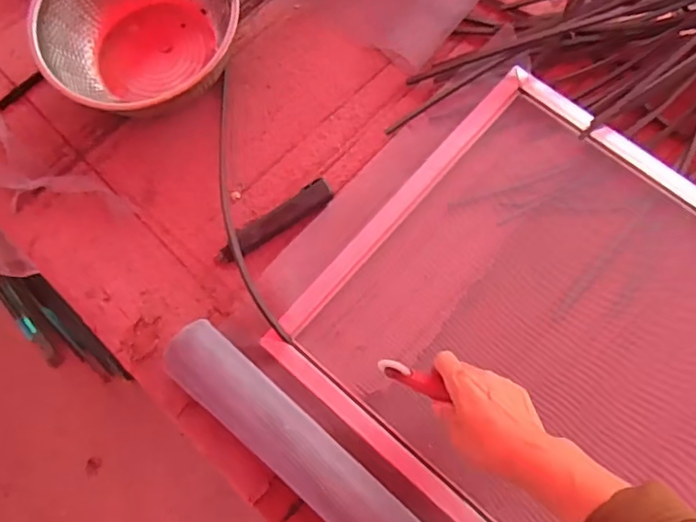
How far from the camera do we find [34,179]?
0.74m

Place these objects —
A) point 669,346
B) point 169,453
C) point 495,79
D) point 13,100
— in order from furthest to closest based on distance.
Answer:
point 169,453, point 13,100, point 495,79, point 669,346

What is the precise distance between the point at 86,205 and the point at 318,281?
31.7 cm

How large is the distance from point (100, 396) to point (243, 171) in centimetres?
88.7

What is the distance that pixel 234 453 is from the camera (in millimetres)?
610

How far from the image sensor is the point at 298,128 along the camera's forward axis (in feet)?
2.41

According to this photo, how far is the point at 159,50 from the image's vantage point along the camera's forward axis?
796 millimetres

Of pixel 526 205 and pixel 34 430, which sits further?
pixel 34 430

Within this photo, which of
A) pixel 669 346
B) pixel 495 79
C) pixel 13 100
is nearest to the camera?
pixel 669 346

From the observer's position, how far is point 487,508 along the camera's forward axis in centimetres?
58.7

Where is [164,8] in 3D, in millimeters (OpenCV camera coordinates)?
(-254, -350, 803)

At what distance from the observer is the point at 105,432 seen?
1.32 metres

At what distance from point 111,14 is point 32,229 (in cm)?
32.3

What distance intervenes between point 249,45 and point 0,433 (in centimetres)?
112.5

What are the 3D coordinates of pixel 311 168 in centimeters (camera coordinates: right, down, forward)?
(-4.5, -11.5, 71.5)

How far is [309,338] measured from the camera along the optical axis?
2.115 ft

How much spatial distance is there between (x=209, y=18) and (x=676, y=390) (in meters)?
0.74

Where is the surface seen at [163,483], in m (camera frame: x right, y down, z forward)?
(-0.410, 0.495, 1.264)

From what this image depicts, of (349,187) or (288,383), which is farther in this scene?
(349,187)

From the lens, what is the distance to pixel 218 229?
71.4cm

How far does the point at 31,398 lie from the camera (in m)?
1.37

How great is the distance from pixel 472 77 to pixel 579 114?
0.444 ft

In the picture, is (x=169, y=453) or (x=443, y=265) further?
(x=169, y=453)
